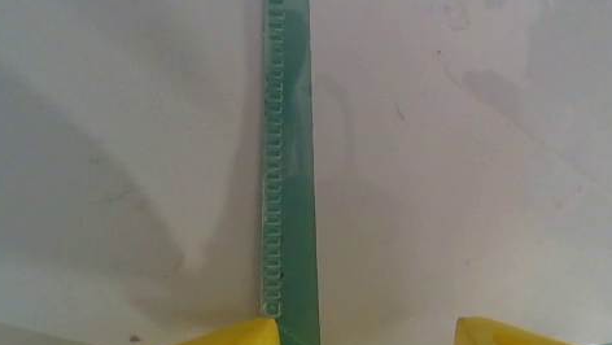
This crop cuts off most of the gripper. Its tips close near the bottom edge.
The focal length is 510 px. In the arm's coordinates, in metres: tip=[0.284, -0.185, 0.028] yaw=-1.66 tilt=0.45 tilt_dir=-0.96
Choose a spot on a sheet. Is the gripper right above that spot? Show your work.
Sheet: pixel (527, 103)
Where the gripper would land: (349, 319)
Error right in the image ~ 0.041 m
Error up in the image ~ 0.042 m
Image right, in the arm's axes = (cos(yaw), sin(yaw)) = (cos(-1.66), sin(-1.66)) = (-0.089, -0.996)
Image up, in the arm's axes = (-sin(yaw), cos(yaw)) = (0.996, -0.089)
Move = error right * image right + error up * image up = 0.041 * (-0.089, -0.996) + 0.042 * (0.996, -0.089) = (0.038, -0.045) m
Goal = tip + move = (0.284, -0.185) + (0.038, -0.045) = (0.322, -0.230) m
Distance to move = sqrt(0.038**2 + (-0.045)**2) = 0.059 m
Lined up (within 0.02 m)? 0.059 >= 0.02, so no
